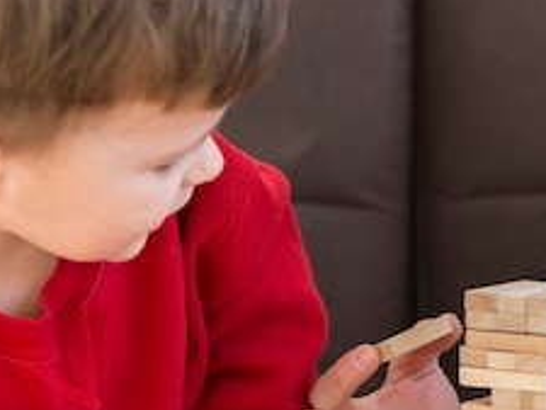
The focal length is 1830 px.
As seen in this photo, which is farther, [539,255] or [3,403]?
[539,255]

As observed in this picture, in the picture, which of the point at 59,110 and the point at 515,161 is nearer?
the point at 59,110

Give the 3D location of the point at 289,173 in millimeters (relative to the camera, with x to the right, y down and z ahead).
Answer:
(19, -36, 2078)

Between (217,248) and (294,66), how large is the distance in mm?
957

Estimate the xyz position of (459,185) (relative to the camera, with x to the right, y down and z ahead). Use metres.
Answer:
(0.21, -0.02, 2.08)

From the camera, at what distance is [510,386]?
99 cm

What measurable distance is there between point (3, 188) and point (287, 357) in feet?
0.92

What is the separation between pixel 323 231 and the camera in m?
2.06

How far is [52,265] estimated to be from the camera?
107cm

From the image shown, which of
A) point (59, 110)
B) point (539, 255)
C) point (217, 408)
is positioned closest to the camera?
point (59, 110)

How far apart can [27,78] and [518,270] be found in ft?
3.99

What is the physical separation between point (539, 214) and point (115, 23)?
1.21 m

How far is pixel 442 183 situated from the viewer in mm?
2095

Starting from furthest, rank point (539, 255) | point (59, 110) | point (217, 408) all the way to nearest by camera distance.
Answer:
point (539, 255) > point (217, 408) > point (59, 110)

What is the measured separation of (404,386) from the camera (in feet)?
3.88

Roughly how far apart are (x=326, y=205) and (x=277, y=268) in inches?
35.2

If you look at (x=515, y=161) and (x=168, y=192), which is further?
(x=515, y=161)

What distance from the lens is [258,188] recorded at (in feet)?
3.86

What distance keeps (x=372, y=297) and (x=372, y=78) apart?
25 cm

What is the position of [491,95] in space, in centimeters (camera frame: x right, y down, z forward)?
(25, -13, 209)

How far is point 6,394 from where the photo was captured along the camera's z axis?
104cm

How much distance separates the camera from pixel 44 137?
928 millimetres

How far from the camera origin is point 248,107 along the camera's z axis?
6.80ft
